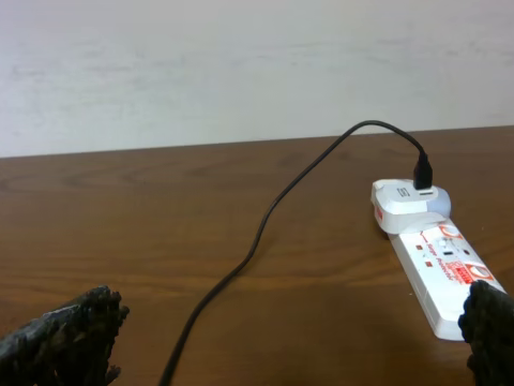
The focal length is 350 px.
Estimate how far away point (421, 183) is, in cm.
34.3
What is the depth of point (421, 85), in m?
0.585
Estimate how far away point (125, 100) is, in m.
0.576
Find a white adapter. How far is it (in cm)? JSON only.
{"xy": [442, 264], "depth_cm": 30.0}
